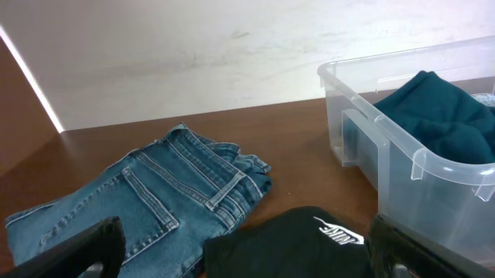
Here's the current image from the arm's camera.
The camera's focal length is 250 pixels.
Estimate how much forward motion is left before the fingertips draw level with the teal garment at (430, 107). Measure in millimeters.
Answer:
253 millimeters
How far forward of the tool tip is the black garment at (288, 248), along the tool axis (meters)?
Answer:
0.089 meters
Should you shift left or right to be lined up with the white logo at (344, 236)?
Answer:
Right
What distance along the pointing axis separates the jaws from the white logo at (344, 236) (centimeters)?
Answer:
8.9 centimeters
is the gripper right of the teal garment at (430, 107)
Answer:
No
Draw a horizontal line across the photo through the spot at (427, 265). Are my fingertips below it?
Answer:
No
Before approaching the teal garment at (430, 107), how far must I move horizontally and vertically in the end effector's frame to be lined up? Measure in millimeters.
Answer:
248 millimeters to the right, 38 millimeters down
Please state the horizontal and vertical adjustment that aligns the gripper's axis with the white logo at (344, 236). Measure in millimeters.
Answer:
85 millimeters to the right, 101 millimeters down
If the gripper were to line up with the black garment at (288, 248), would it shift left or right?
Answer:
Right
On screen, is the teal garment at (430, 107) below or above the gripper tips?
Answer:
Above
